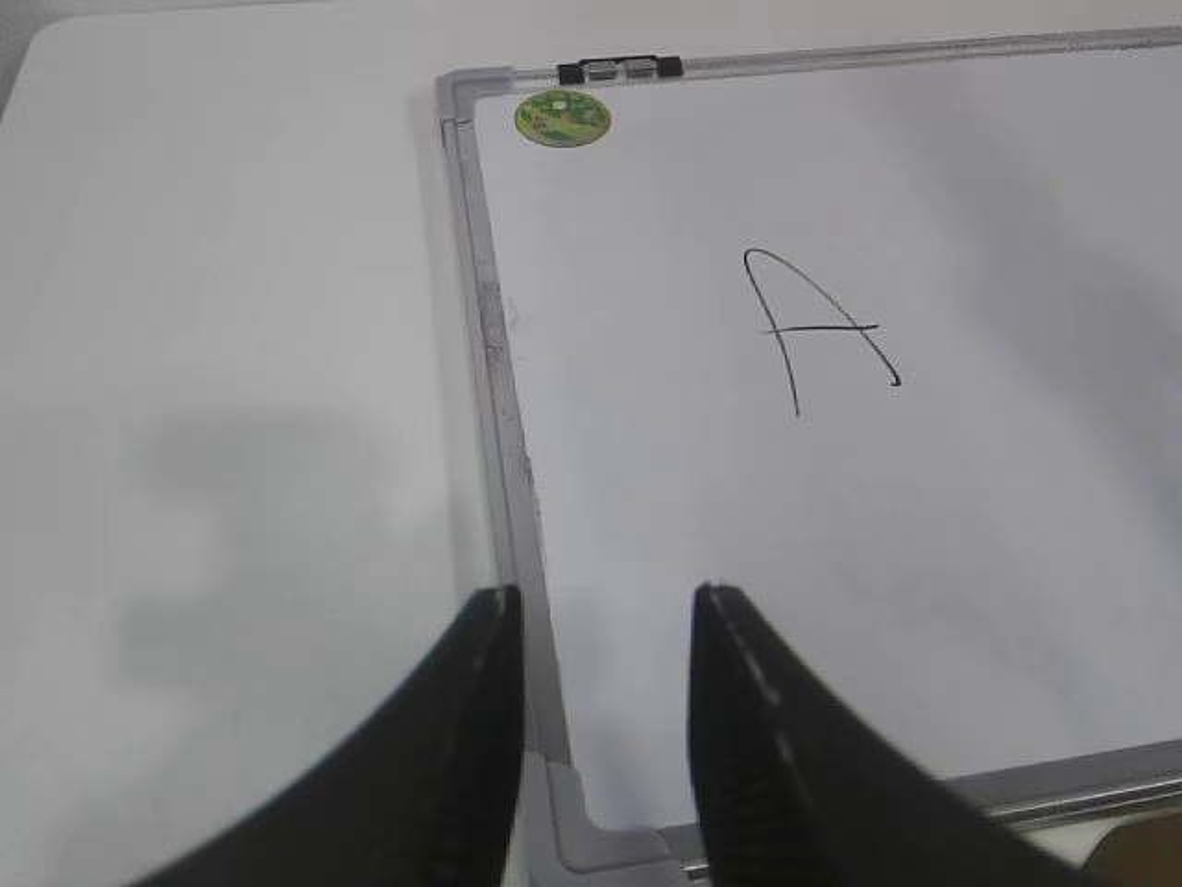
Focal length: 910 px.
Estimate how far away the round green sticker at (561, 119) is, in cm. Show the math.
Actual span ≈ 5.5 cm
Edges: (516, 119), (610, 119)
Span in pixels = 610 - 516 = 94 px
Depth = focal length · actual span / span in pixels = 910 · 5.5 / 94 = 53.2 cm
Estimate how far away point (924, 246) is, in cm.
46.9
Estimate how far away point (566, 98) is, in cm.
54.1
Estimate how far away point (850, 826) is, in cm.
6.8
